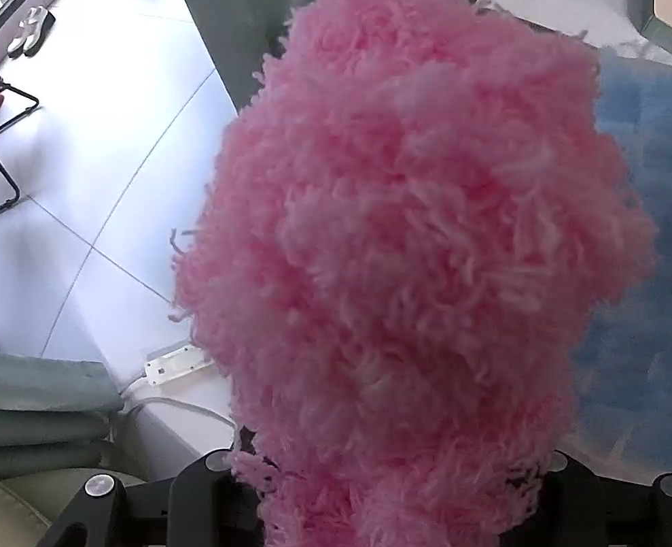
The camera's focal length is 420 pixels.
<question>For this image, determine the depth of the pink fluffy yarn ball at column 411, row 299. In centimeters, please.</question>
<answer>5.6 cm</answer>
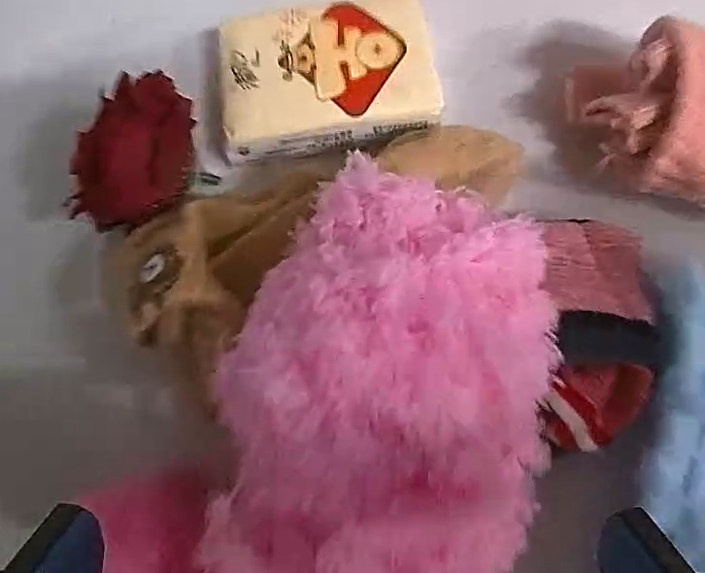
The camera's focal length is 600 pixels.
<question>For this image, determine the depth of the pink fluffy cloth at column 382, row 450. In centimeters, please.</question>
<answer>12.2 cm</answer>
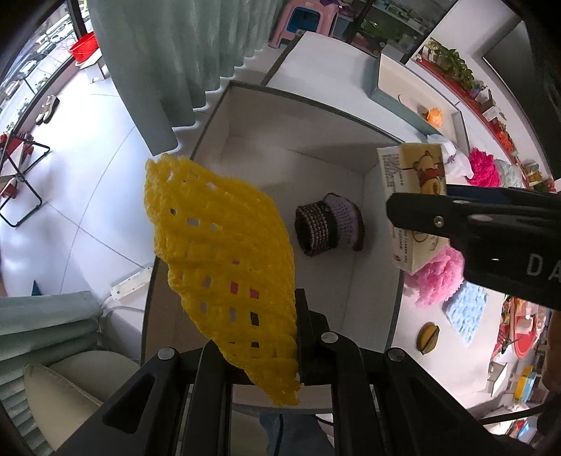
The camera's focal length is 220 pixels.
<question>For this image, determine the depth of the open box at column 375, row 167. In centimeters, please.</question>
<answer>25.3 cm</answer>
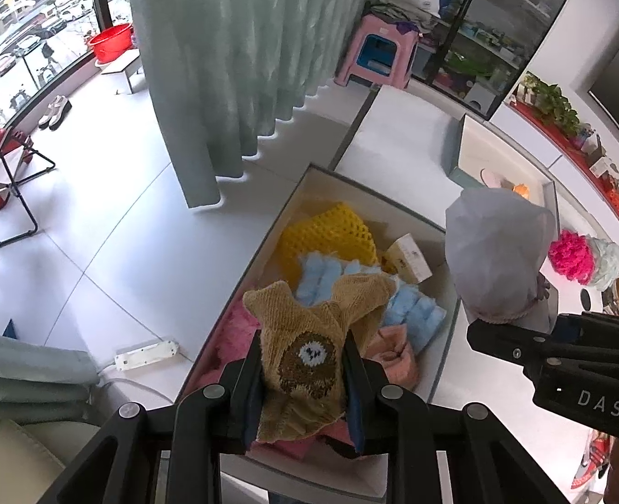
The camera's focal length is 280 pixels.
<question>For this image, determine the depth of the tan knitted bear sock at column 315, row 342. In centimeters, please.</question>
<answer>9.4 cm</answer>
